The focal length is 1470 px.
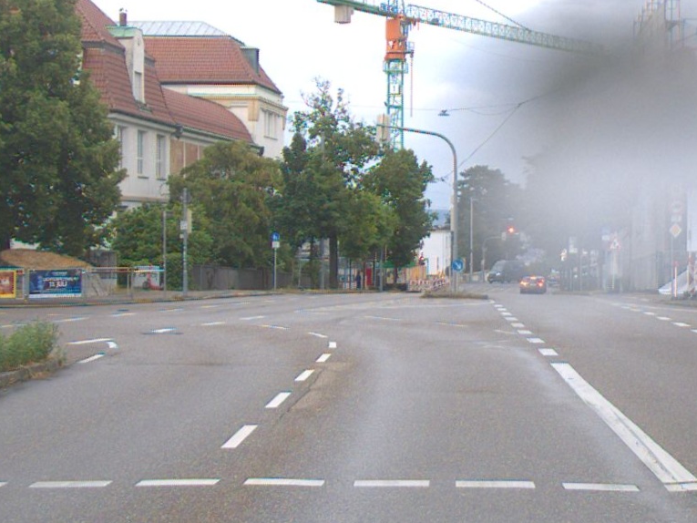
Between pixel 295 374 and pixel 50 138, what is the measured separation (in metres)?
42.0

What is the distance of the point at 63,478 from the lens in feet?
33.3

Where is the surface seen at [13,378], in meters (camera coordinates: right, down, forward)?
(-3.87, 1.29, 17.55)

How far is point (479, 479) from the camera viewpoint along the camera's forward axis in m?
9.67

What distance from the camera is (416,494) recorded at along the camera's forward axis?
30.0 feet

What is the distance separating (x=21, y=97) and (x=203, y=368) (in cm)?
4210

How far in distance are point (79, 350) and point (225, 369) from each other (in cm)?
462

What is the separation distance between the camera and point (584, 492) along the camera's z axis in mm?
9251

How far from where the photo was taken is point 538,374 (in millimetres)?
18196

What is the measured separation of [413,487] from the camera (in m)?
9.34

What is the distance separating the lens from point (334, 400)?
14956 millimetres

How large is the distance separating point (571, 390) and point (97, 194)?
1812 inches

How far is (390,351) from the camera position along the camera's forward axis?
2238cm

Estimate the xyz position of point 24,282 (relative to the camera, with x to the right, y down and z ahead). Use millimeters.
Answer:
(-11256, 667, 52785)

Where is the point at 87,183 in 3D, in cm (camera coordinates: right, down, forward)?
(-1041, -299, 6043)

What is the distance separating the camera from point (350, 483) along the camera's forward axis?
377 inches
